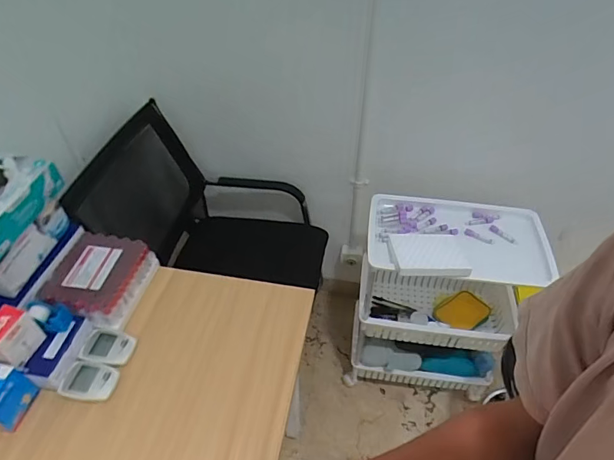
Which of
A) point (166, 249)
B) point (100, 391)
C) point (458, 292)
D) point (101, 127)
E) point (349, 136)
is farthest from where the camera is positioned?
point (166, 249)

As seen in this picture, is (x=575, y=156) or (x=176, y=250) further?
(x=176, y=250)

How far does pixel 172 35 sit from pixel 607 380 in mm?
731

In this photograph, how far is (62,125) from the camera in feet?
2.970

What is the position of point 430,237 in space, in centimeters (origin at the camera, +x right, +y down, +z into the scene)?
(30.4, 2.0, 104.8)

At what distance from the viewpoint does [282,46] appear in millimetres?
599

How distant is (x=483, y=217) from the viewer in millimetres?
1102

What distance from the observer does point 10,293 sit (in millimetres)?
738

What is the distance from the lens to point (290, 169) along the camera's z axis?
1.202 metres

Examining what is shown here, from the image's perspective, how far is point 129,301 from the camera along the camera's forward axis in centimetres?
80.2

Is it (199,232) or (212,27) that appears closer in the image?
(212,27)

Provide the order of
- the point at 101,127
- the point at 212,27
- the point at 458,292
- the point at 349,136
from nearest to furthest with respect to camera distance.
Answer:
the point at 212,27 < the point at 101,127 < the point at 349,136 < the point at 458,292

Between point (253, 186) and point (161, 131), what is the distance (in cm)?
29.0

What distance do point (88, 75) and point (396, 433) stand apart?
4.108ft

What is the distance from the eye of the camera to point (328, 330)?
154.3 cm

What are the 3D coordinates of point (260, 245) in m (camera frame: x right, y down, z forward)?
(-0.152, 0.050, 1.438)

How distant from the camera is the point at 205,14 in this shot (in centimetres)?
61.3

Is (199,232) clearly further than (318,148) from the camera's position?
Yes

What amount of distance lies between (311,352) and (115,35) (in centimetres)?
112.3

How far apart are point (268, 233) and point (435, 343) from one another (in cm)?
61.3

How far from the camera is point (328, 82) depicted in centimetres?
73.0

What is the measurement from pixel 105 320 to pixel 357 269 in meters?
0.885

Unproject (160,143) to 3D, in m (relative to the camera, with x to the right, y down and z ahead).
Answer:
(-0.382, -0.226, 1.147)
